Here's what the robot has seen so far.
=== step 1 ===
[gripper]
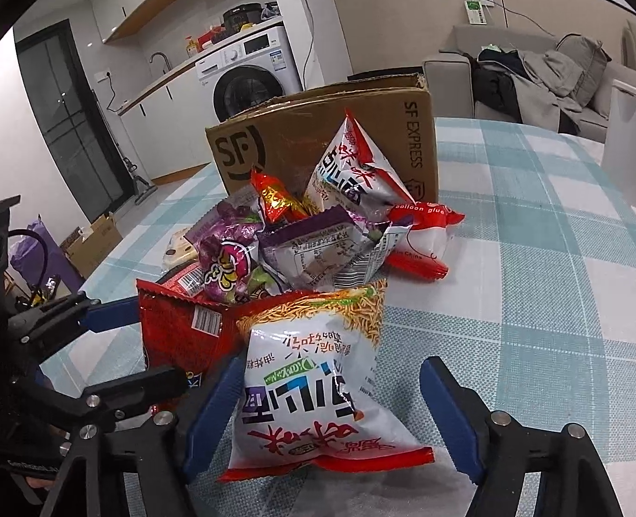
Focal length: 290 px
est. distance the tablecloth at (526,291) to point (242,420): 19 cm.
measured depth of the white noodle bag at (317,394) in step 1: 10 cm.
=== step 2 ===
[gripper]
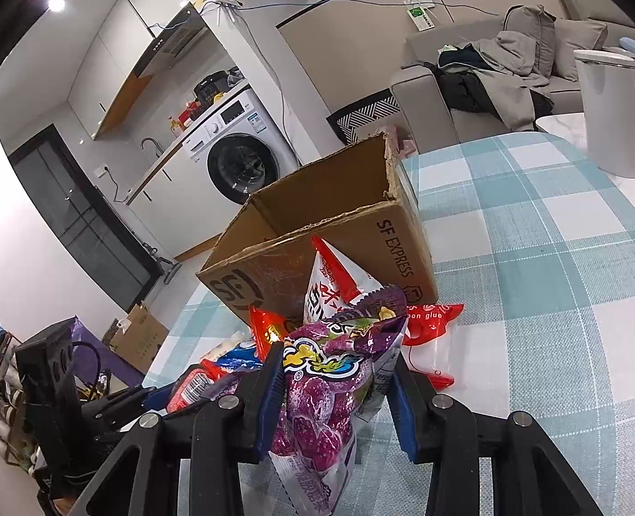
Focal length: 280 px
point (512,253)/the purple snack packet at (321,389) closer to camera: The purple snack packet at (321,389).
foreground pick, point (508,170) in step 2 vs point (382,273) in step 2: Point (382,273) in step 2.
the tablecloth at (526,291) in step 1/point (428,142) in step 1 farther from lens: Point (428,142) in step 1.
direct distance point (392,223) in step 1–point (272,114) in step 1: 14 cm.
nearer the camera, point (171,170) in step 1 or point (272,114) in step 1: Point (272,114) in step 1.
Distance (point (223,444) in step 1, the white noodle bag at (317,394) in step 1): 9 cm.
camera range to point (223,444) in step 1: 14 cm.
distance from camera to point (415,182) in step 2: 42 cm.
